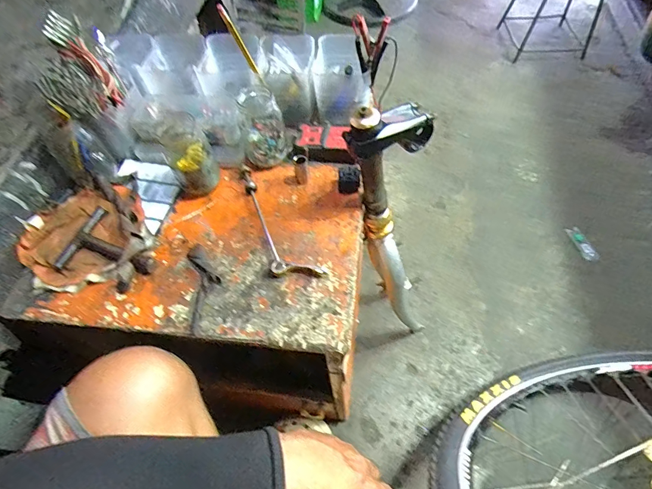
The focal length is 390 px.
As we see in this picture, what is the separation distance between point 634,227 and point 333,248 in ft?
3.248

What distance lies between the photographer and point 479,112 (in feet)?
4.329

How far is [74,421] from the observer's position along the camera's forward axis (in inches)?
14.03

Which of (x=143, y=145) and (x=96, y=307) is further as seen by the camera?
(x=143, y=145)

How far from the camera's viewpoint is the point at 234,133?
593 mm

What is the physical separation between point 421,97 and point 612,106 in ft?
2.036

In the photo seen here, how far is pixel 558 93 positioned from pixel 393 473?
51.60 inches

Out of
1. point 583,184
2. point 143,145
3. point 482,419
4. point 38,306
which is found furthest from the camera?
point 583,184

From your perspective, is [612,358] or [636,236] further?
[636,236]

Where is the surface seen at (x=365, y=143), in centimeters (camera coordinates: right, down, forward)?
(4.4, -11.1, 42.9)

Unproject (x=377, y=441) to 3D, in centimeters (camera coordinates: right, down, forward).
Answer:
(10.6, 40.6, 80.6)

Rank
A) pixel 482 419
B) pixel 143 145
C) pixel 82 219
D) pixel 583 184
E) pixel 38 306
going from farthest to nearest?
pixel 583 184 → pixel 482 419 → pixel 143 145 → pixel 82 219 → pixel 38 306

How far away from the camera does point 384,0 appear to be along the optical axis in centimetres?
165.3

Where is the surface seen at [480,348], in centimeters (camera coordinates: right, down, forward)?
(35.3, 23.7, 88.9)

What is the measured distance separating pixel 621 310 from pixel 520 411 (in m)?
0.367

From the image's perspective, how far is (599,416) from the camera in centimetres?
77.0

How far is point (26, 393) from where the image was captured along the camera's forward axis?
530mm

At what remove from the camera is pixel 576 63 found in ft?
4.759

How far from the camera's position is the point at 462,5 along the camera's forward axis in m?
1.699

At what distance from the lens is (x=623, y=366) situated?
76.2 cm

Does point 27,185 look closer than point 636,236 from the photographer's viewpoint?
Yes

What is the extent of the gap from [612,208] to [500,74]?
0.650m

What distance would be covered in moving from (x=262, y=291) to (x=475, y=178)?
889mm
